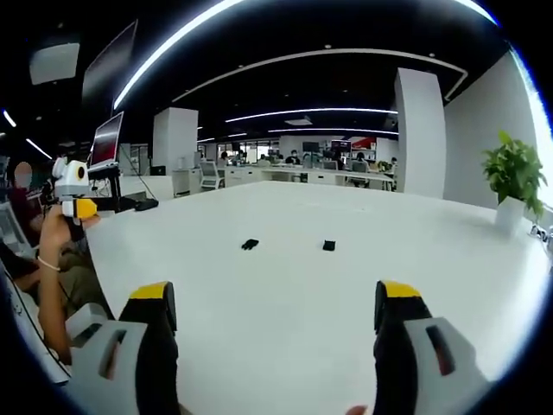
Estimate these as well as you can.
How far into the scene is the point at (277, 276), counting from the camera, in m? 0.23
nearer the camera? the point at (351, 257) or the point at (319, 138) point at (351, 257)
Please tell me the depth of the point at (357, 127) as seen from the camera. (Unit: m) 4.72
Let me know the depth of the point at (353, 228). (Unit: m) 0.39
